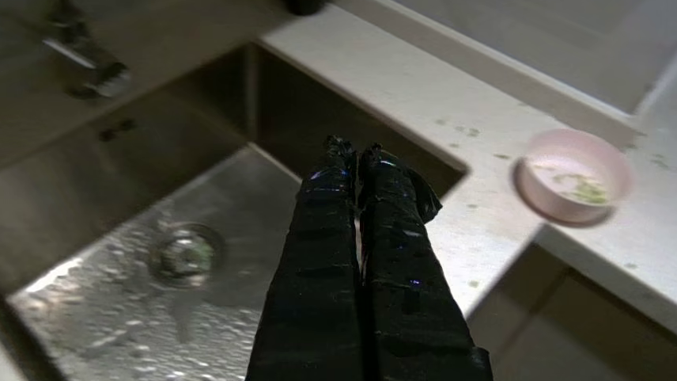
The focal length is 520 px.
<question>Determine whether point column 429, row 166 is located at a distance greater than 1000 mm from the camera.
(A) Yes
(B) No</question>
<answer>(B) No</answer>
<question>Estimate the camera's range to point column 641, row 336.
(A) 282 mm
(B) 593 mm</question>
<answer>(B) 593 mm</answer>
<question>Please report the distance between the lens and point column 118, row 112.
(A) 1355 mm
(B) 5581 mm
(C) 2750 mm
(D) 667 mm</question>
<answer>(D) 667 mm</answer>
<question>Now determine: point column 546, row 10 or point column 658, row 301, which is farther from the camera?
(A) point column 658, row 301
(B) point column 546, row 10</question>
<answer>(B) point column 546, row 10</answer>
<question>What is the depth value of point column 240, row 124?
(A) 193 mm
(B) 1857 mm
(C) 410 mm
(D) 873 mm</question>
<answer>(D) 873 mm</answer>
